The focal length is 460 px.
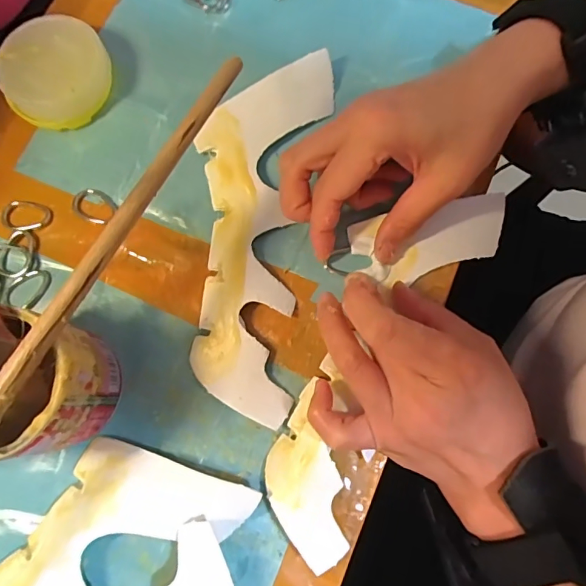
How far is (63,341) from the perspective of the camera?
0.20 metres

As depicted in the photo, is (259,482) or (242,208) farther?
(242,208)

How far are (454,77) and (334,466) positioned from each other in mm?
204

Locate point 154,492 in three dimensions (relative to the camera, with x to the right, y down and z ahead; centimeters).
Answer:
(-6.9, 9.9, 22.7)

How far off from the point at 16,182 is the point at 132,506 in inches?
8.07

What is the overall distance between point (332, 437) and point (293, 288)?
9.1 cm

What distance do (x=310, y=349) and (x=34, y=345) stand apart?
0.14m

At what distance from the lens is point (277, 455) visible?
0.797ft

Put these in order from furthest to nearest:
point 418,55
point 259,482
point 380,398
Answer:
1. point 418,55
2. point 259,482
3. point 380,398

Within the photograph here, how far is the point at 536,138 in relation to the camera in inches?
9.84

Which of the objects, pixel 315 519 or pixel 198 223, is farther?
pixel 198 223

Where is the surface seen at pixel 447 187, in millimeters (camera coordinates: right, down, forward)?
(81, -55, 238)

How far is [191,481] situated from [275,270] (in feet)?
0.40

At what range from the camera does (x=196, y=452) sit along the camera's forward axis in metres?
0.25

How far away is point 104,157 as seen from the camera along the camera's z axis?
286 mm

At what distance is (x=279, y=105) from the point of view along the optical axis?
0.29 metres

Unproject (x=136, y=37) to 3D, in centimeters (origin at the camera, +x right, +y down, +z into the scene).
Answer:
(-10.5, -17.3, 30.8)

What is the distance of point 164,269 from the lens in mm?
271

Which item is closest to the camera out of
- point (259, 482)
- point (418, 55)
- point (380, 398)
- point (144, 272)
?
point (380, 398)

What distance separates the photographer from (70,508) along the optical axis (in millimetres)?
230

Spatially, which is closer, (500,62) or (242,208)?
(500,62)

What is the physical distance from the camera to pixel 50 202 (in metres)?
0.28

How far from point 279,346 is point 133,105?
0.18 meters
